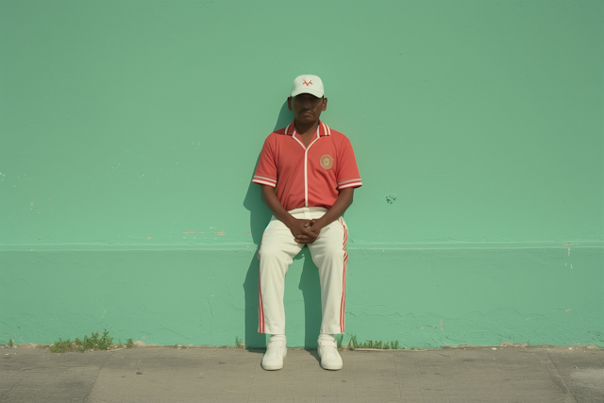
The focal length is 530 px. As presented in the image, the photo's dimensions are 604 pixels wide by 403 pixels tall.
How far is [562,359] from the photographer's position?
11.3ft

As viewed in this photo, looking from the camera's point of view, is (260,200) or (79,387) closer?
(79,387)

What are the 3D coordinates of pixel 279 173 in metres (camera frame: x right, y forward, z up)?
(-0.15, 3.63, 0.19)

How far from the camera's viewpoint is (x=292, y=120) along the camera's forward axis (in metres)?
3.76

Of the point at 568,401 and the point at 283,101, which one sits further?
the point at 283,101

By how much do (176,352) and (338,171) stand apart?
166 centimetres

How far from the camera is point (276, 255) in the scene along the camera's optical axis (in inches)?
135

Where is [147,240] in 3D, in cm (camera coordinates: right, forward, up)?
(-109, 378, -27)

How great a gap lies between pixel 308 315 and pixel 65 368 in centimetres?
159

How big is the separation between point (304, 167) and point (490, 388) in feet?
5.75

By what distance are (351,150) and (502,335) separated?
5.35ft

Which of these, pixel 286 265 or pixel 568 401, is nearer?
pixel 568 401

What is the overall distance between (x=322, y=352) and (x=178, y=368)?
0.91 metres

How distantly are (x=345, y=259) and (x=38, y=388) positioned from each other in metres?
2.00

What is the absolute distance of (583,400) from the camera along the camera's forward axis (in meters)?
2.87

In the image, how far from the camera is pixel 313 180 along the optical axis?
3.56 metres

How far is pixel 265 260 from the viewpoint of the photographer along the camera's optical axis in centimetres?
343

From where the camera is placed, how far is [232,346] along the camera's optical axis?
3.72 m

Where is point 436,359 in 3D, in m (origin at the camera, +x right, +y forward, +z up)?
(0.88, 3.48, -1.03)

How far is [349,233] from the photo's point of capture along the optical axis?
3740 millimetres

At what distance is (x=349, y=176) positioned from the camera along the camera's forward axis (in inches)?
141
